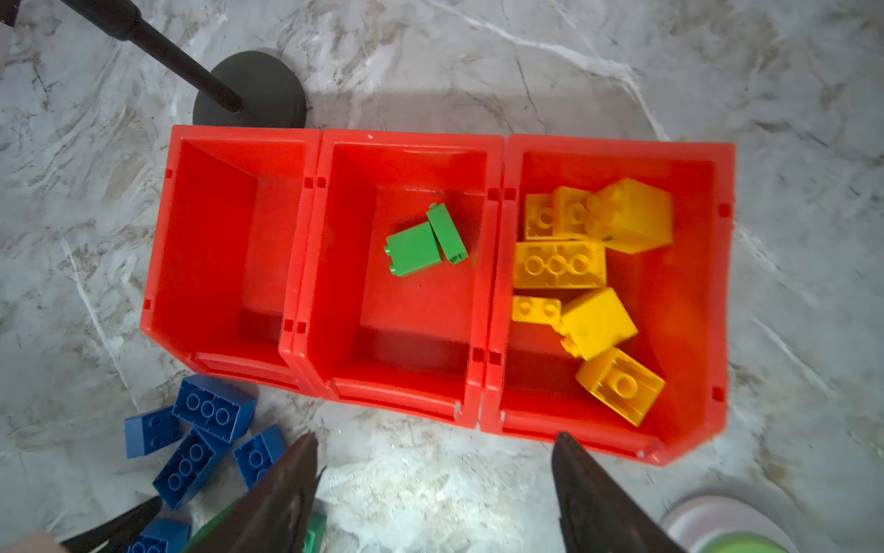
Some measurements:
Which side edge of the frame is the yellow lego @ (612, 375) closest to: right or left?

right

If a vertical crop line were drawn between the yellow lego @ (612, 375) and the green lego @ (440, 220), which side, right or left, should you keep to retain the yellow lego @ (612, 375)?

right

